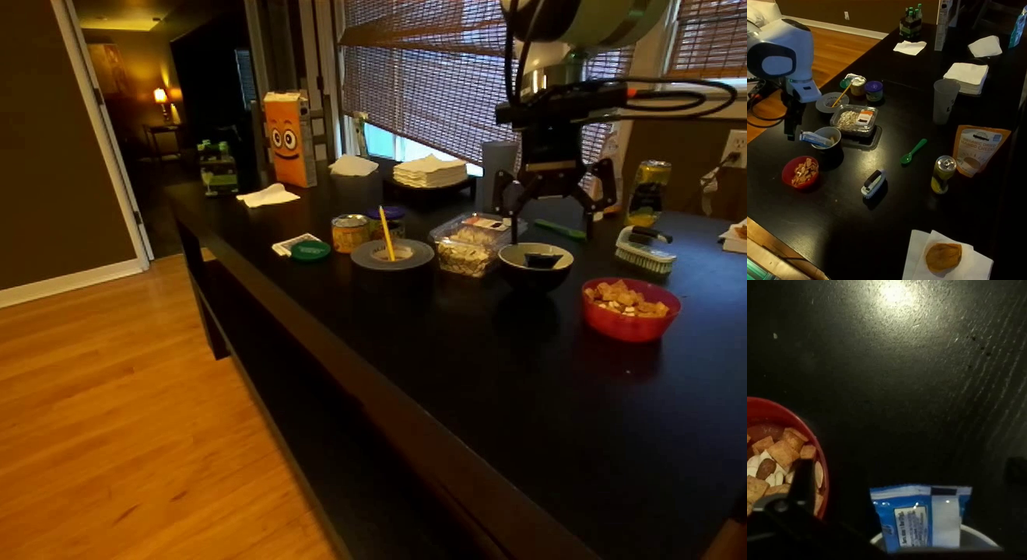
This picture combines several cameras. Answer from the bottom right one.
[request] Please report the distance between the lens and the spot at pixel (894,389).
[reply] 0.282 m
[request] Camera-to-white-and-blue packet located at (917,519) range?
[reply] 0.186 m
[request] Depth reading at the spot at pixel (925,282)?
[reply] 0.283 m
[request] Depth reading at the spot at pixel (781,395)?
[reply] 0.283 m
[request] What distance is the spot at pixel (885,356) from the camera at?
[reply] 0.282 m
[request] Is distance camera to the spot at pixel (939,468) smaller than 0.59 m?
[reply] Yes
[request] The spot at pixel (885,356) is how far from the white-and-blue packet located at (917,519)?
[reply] 0.142 m
